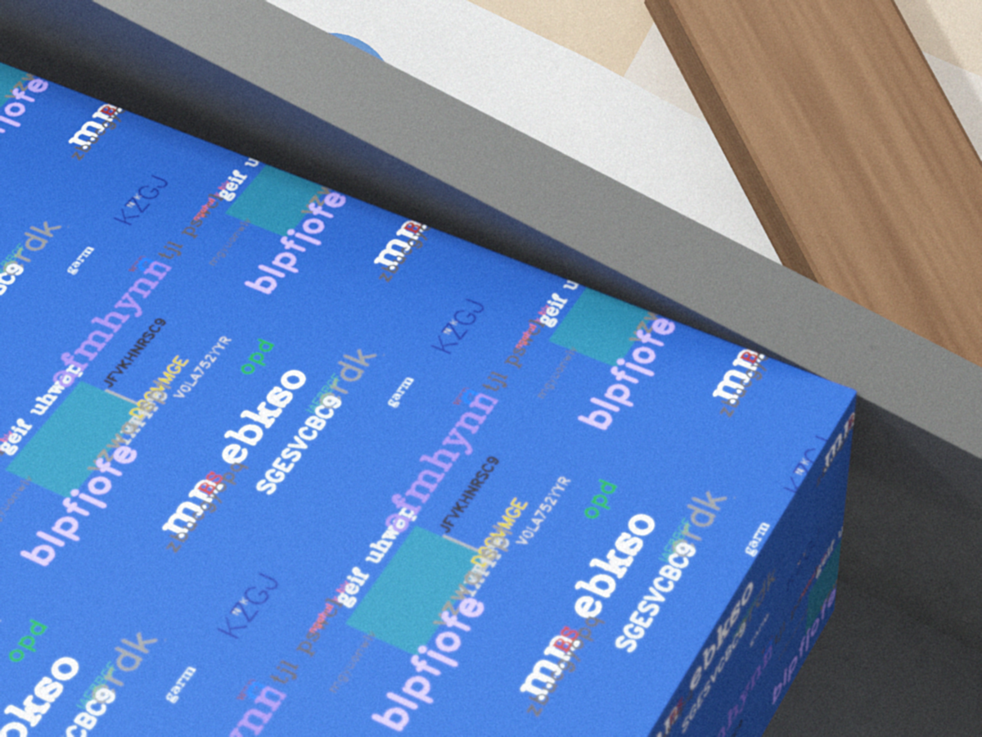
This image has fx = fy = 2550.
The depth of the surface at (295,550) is 0.335 meters.
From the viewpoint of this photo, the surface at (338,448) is 0.346 meters away.
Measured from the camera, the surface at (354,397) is 0.352 meters away.
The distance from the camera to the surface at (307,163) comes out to 0.390 meters.
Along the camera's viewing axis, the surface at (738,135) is 0.510 meters out.
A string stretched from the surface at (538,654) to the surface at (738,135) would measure 0.209 meters.
